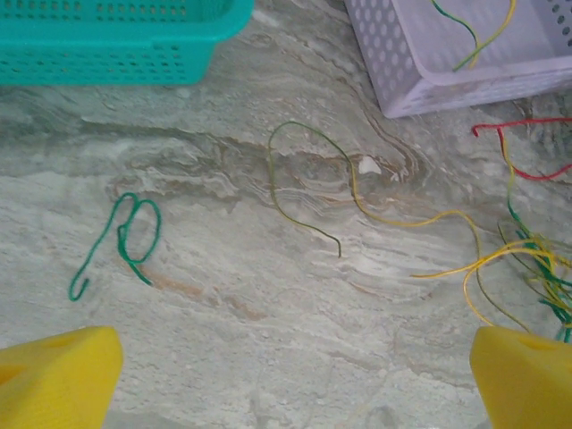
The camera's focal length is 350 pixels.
sensor-to-pixel x=167, y=298 distance - 26.8 cm
distance camera to pixel x=156, y=121 - 29.9 cm
pixel x=338, y=234 distance to camera - 30.5 cm
pixel x=444, y=43 camera depth - 37.1 cm
